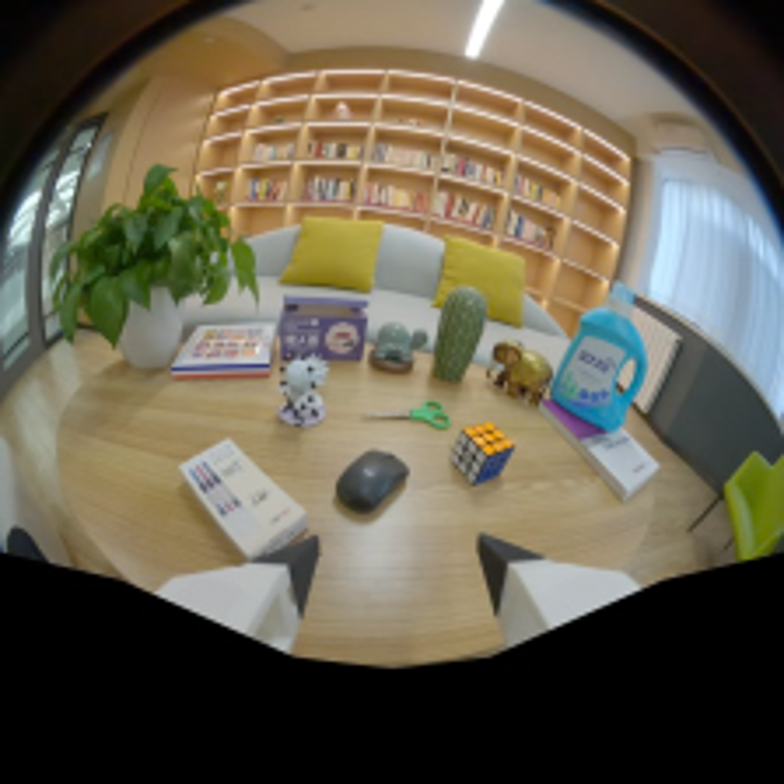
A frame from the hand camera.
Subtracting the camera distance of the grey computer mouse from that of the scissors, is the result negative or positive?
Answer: Positive
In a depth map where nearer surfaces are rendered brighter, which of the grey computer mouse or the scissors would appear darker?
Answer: The scissors
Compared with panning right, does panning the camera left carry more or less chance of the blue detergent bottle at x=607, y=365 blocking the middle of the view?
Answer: Less
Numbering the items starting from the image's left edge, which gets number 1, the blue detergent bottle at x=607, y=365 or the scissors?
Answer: The scissors
